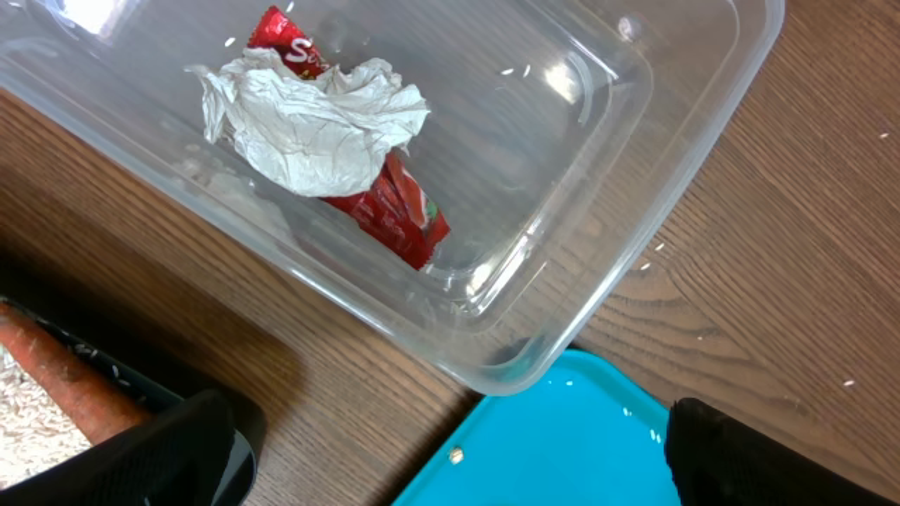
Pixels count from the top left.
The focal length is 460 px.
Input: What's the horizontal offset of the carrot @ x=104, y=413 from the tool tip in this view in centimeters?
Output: Left 17.4cm.
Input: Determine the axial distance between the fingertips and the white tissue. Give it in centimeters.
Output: 13.2cm.
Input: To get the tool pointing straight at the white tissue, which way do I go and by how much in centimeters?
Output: Left 5.7cm, then up 3.5cm.
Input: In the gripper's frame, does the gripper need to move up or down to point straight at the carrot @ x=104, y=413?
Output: Down.
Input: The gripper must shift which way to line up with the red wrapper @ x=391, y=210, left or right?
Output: Left.
